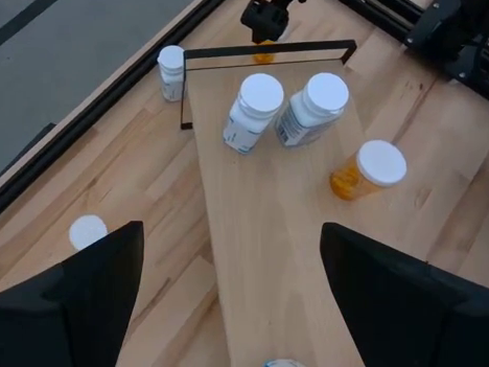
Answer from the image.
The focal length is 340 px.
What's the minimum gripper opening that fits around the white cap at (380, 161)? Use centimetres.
4.5 centimetres.
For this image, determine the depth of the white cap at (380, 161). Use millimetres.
305 millimetres.
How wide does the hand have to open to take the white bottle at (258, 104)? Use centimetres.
3.6 centimetres.
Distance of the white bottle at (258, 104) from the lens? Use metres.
0.297 metres.
